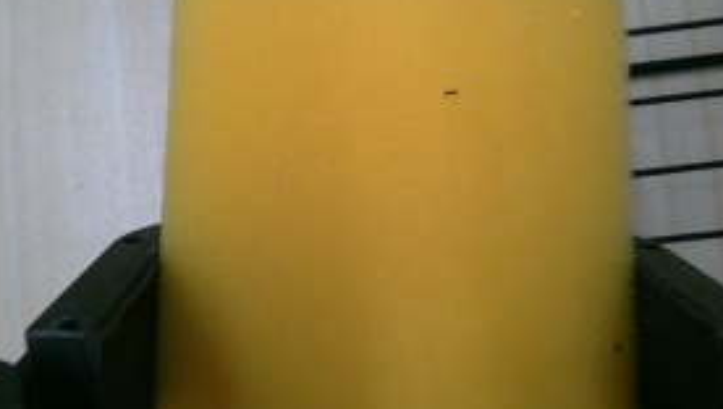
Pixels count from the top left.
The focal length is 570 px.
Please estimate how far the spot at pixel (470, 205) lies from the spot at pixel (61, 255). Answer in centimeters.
14.9 cm

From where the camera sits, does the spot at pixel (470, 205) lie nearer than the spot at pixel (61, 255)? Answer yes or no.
yes

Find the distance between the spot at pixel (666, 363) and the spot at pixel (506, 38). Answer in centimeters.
5.0 cm

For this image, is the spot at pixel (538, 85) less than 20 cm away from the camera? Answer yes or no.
yes

